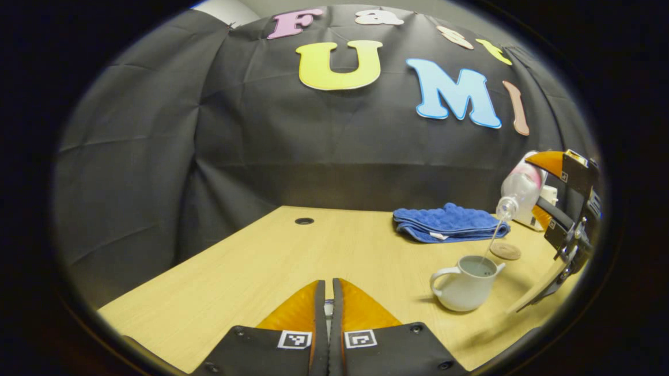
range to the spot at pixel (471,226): 39.1 centimetres
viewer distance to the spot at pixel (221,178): 67.5 centimetres
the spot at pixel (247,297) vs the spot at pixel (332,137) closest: The spot at pixel (247,297)
